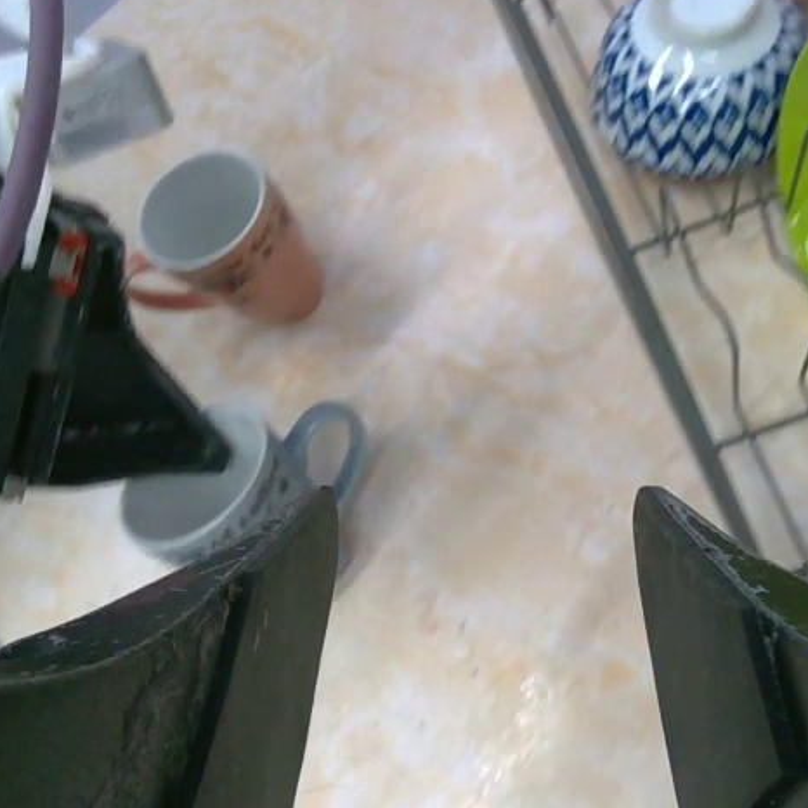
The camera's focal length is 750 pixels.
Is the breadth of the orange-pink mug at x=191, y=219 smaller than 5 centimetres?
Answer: no
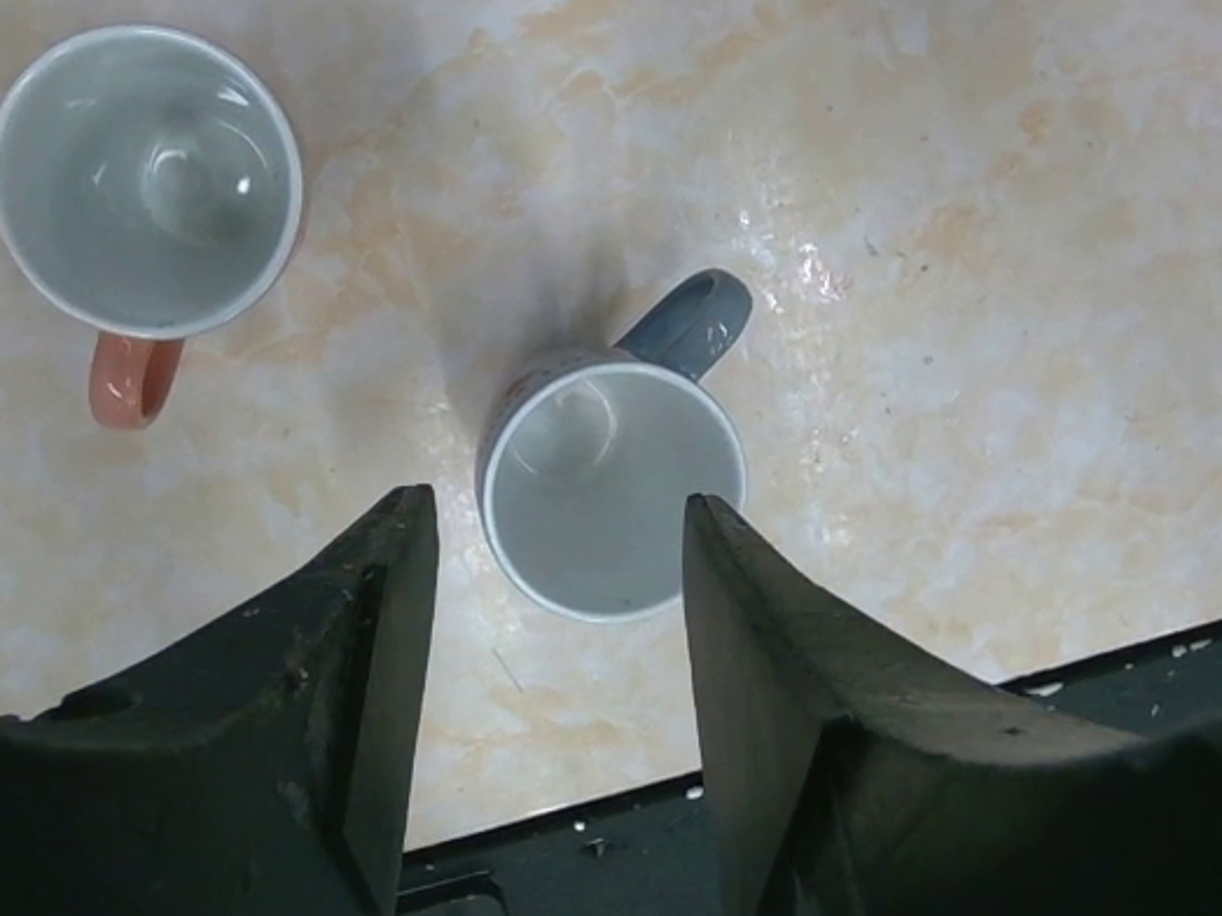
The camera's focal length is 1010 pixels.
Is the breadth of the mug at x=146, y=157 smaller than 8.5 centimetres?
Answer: yes
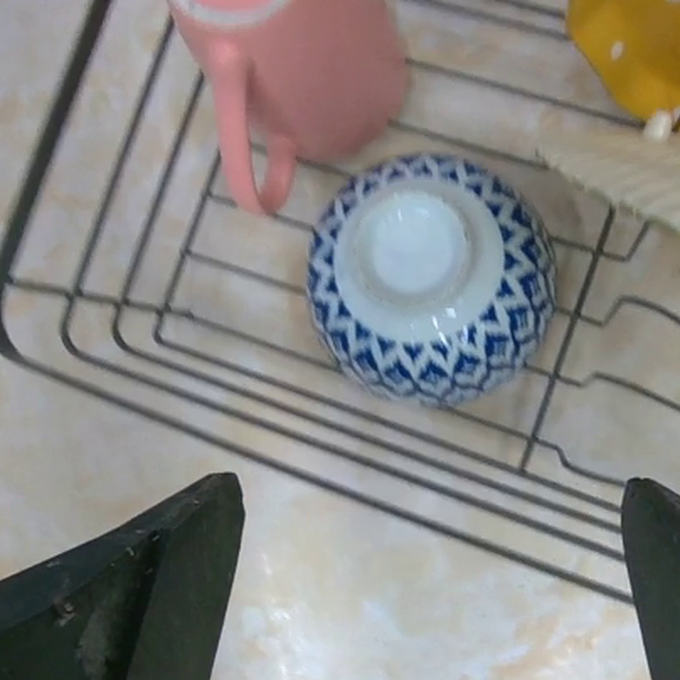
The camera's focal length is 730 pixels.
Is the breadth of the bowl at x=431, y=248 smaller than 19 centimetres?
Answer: yes
